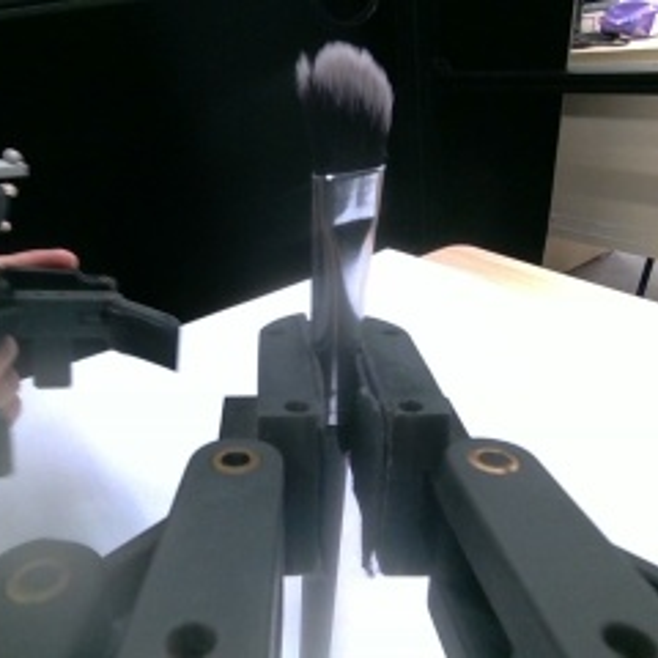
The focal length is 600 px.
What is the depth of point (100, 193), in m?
1.15
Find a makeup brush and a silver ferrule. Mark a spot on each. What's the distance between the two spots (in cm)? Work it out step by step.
Makeup brush: pixel (344, 86), depth ≈ 7.4 cm
Silver ferrule: pixel (346, 193), depth ≈ 8.0 cm
Gap across the image ≈ 1.2 cm
Depth gap = 8.0 - 7.4 = 0.6 cm
Straight-line distance = √(gap across the image² + depth gap²) = √(1.2² + 0.6²) = 1.3 cm
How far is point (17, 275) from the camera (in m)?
0.28
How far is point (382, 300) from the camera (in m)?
0.55
